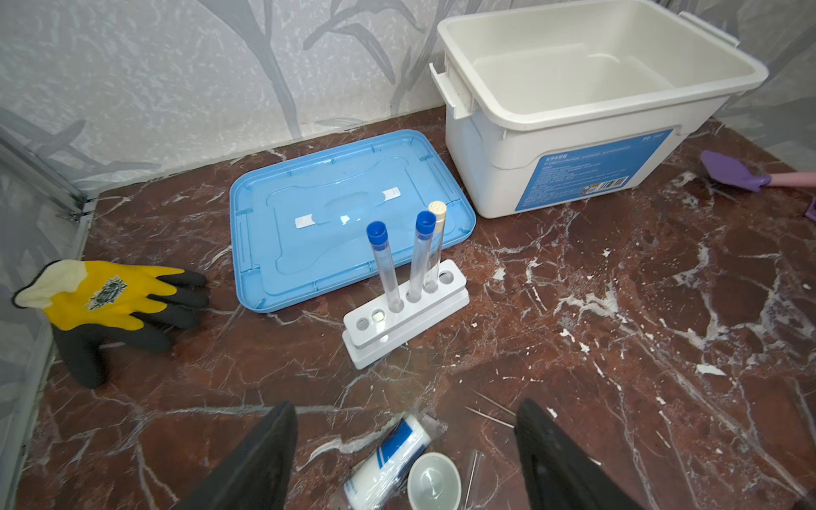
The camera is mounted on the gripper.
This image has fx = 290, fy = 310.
Which way should you move, and how far in each direction, so you point directly at the small white bowl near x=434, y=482? Use mm.
Answer: right 26mm; down 190mm
gripper pushed 40mm where it points... still short of the small white bowl? Reply YES or NO.
Answer: YES
